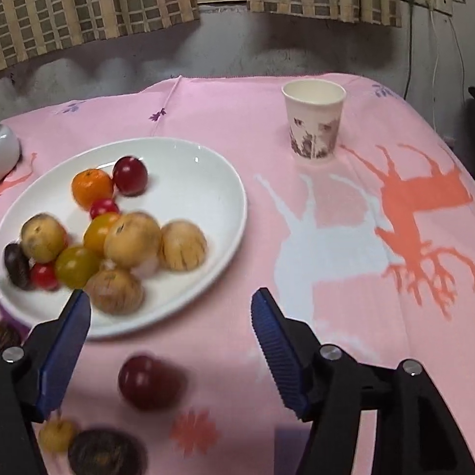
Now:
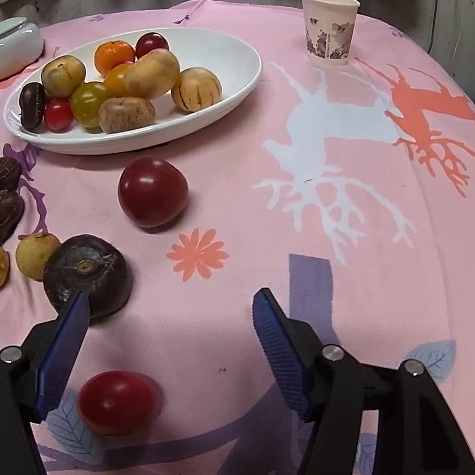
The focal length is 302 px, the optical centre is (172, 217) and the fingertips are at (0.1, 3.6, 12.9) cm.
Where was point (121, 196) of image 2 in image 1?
[120, 390]
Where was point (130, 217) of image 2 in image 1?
[131, 406]
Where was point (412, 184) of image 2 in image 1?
[397, 323]
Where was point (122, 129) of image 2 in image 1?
[110, 313]
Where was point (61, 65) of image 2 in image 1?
[39, 229]
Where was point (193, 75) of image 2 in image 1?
[176, 235]
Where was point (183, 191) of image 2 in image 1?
[176, 382]
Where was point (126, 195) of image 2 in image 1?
[124, 389]
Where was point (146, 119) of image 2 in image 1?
[133, 301]
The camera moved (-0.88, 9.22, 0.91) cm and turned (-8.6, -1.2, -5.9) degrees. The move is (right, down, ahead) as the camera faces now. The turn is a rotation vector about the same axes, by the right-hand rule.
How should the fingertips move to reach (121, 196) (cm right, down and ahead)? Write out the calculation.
Same point in image 1: (120, 390)
Lens distortion: too large to triangulate
Estimated depth ≈ 16.8 cm
Right of the camera = (x - centre x) * depth / focal length = (121 - 172) * 16.8 / 302 = -2.8 cm
Down from the camera = (y - centre y) * depth / focal length = (196 - 217) * 16.8 / 302 = -1.2 cm
Offset = (right, down, depth) - fingertips = (-2.8, -1.2, 16.8) - (0.1, 3.6, 12.9) = (-2.9, -4.8, 3.9) cm
Would closing now pinch that exact spot? no
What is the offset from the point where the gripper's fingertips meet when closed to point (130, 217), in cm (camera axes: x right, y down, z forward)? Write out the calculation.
Same point in image 1: (131, 406)
Lens distortion: too large to triangulate
Estimated depth ≈ 17.0 cm
Right of the camera = (x - centre x) * depth / focal length = (130 - 172) * 17.0 / 302 = -2.4 cm
Down from the camera = (y - centre y) * depth / focal length = (217 - 217) * 17.0 / 302 = 0.0 cm
Offset = (right, down, depth) - fingertips = (-2.4, 0.0, 17.0) - (0.1, 3.6, 12.9) = (-2.5, -3.6, 4.1) cm
Would closing now pinch that exact spot? no
